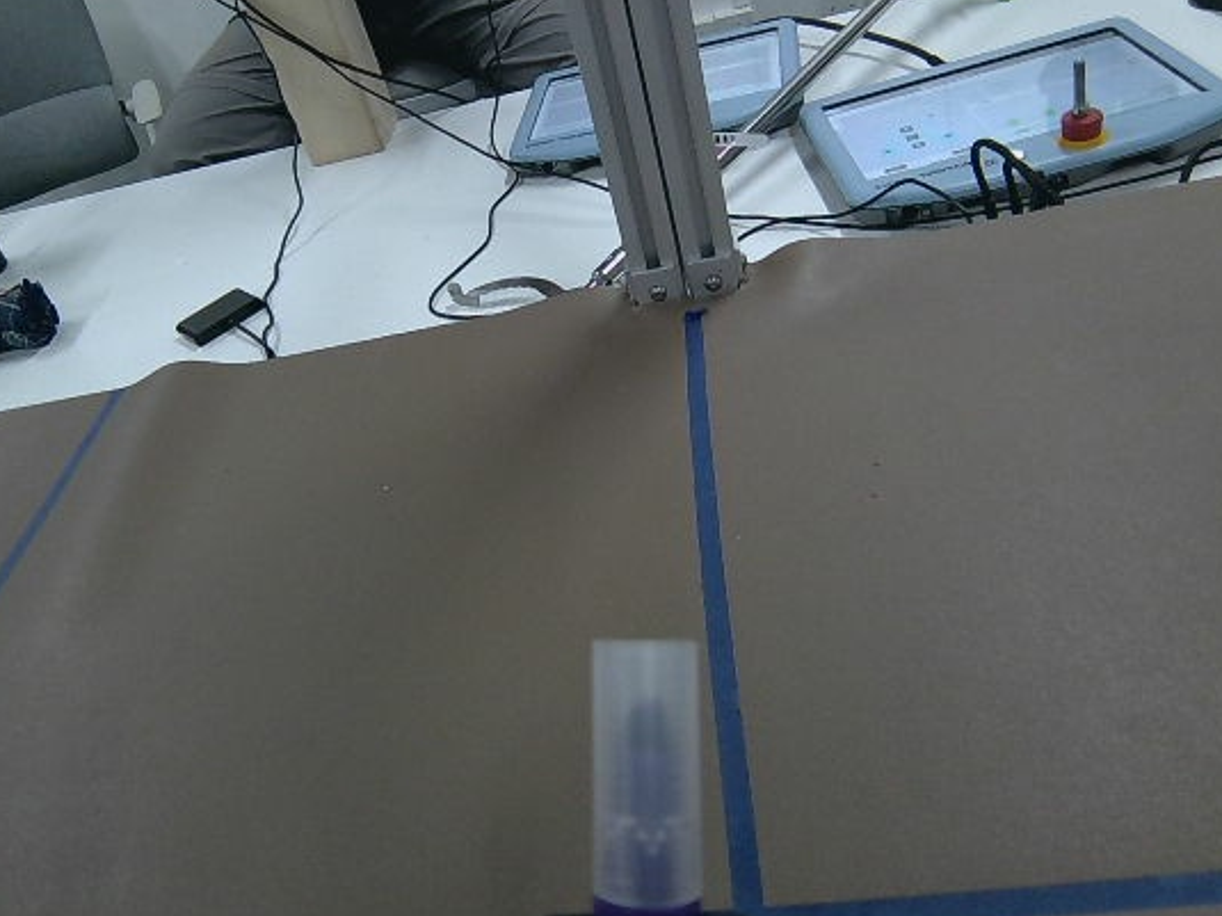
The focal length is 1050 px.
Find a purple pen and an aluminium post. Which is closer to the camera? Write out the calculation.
Purple pen: at (647, 800), depth ≈ 15.5 cm
Aluminium post: at (626, 69), depth ≈ 55.0 cm
Depths: 15.5 < 55.0
Closer to the camera: purple pen
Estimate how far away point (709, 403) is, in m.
0.55
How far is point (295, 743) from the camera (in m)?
0.44
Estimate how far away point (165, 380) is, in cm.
72.6
